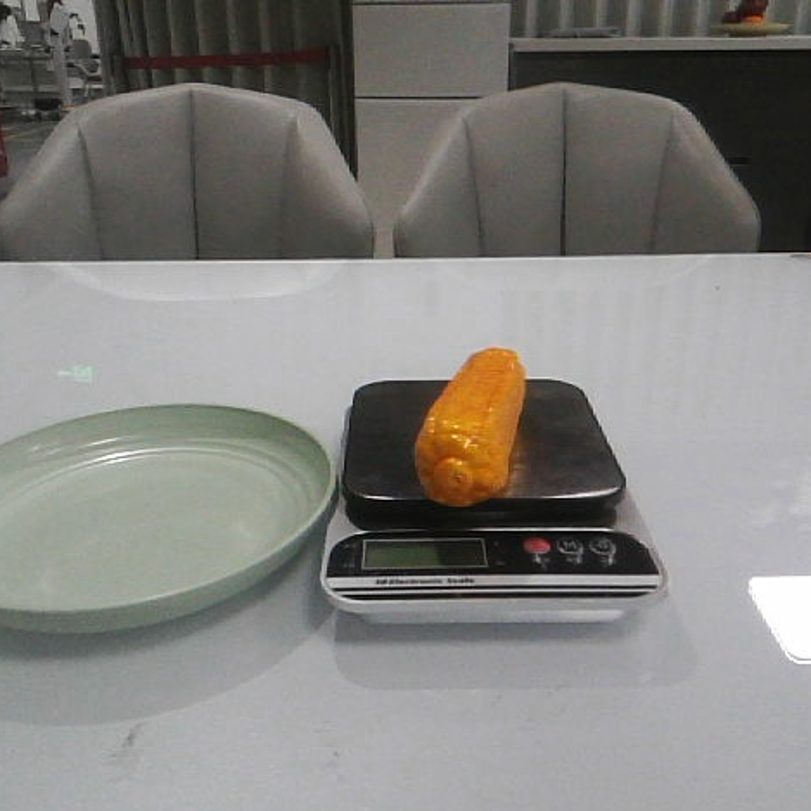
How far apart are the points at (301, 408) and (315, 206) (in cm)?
62.4
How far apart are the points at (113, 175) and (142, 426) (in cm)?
79.7
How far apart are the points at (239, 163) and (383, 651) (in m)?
0.984
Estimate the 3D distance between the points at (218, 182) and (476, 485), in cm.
96.4
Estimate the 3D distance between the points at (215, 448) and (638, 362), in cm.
33.9
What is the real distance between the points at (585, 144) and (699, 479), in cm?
84.2
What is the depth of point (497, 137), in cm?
120.6
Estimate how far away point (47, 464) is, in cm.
47.7
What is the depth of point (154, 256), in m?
1.190
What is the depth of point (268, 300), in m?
0.828
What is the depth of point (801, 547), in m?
0.424
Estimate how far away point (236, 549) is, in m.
0.412
